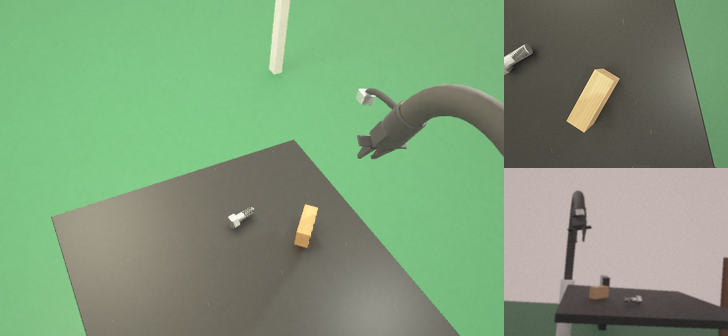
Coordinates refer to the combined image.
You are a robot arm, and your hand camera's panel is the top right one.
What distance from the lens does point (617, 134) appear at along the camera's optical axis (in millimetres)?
364

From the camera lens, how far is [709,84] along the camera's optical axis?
1215mm

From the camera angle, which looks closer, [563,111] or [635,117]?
[635,117]

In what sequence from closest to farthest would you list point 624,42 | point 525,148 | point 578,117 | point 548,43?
point 578,117, point 624,42, point 548,43, point 525,148

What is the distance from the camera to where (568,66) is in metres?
0.37

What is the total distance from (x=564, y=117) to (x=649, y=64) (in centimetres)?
17.6

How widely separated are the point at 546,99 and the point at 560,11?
0.509 feet

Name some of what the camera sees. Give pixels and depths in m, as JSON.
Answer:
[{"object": "bolt", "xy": [516, 57], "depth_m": 0.361}, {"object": "block", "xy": [592, 99], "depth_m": 0.315}]

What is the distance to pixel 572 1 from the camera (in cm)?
35.7

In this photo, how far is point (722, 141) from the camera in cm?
123.1

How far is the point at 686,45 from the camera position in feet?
4.00

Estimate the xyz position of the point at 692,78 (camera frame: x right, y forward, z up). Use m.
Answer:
(0.118, 0.332, 0.009)

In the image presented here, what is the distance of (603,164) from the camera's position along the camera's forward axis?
0.37 meters

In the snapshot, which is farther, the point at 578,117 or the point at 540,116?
the point at 540,116

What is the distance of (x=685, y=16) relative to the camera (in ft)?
3.95

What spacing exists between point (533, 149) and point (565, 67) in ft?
0.55

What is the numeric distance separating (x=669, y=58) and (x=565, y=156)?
0.820ft

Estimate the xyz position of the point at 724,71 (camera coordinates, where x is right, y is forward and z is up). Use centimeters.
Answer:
(60.4, 119.3, 7.1)
